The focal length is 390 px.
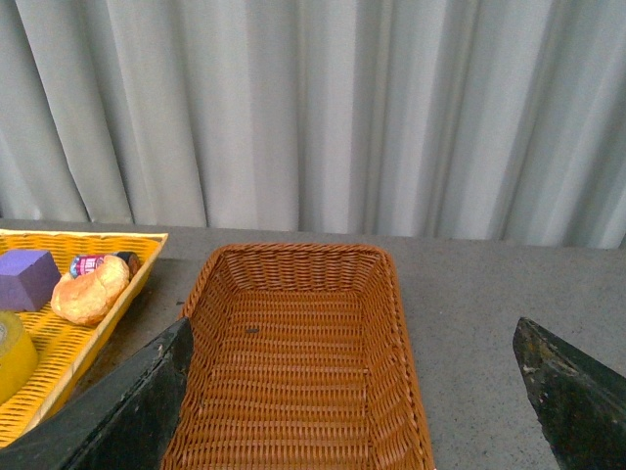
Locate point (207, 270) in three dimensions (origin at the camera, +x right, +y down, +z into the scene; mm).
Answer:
(-133, 39, 492)

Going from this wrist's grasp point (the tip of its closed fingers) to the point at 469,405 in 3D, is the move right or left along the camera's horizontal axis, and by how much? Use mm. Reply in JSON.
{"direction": "right", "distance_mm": 151}

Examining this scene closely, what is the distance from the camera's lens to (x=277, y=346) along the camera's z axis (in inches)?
17.77

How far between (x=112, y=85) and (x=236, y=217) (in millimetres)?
291

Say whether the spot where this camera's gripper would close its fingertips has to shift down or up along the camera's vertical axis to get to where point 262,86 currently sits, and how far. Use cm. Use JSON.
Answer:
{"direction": "up", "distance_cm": 25.2}

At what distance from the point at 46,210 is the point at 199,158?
327mm

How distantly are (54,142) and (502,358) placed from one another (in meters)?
0.758

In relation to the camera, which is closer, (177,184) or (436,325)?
(436,325)

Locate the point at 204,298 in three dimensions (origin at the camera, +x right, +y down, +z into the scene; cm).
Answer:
(-12.9, 6.9, 46.3)

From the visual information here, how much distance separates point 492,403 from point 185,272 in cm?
44.9

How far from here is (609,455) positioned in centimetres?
7.3

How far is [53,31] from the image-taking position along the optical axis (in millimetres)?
553

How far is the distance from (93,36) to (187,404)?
0.556 meters

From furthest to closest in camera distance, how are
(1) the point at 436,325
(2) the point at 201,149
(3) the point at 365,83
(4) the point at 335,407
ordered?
(2) the point at 201,149 > (3) the point at 365,83 > (1) the point at 436,325 > (4) the point at 335,407

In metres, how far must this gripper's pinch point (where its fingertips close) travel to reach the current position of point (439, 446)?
0.325

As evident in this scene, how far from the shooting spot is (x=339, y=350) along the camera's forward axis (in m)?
0.447

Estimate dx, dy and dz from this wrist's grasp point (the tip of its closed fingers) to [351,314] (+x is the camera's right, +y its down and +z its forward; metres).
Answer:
(0.040, 0.073, 0.394)

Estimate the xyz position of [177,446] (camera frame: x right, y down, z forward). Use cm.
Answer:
(-11.9, 18.1, 33.9)

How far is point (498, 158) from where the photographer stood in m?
0.616

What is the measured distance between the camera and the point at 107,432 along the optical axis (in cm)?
6.7

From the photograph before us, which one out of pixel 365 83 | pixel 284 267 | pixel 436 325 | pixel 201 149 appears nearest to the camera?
pixel 436 325

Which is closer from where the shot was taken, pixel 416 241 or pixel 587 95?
pixel 587 95

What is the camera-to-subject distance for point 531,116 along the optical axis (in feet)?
1.954

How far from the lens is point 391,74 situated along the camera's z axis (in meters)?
0.597

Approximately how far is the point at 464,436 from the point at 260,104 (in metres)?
0.507

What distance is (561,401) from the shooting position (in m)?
0.083
